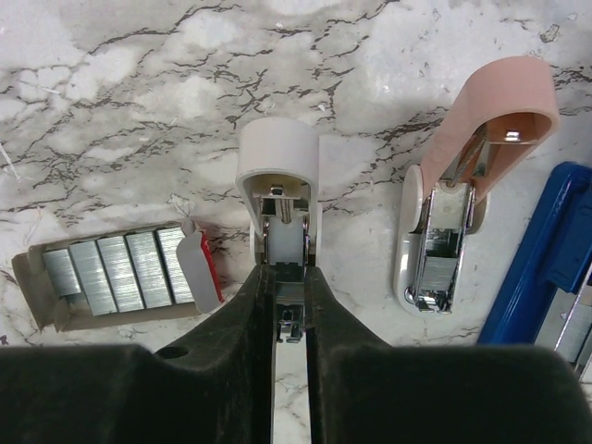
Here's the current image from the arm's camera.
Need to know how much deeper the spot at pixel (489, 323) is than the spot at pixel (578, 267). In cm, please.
3.5 centimetres
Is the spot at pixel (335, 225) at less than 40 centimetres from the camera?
yes
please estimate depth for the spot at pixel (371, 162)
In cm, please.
16.7 centimetres
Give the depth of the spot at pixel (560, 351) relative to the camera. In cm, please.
15.2 centimetres
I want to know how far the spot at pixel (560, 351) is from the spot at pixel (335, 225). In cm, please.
10.1 centimetres
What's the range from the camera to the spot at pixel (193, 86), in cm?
16.3 centimetres
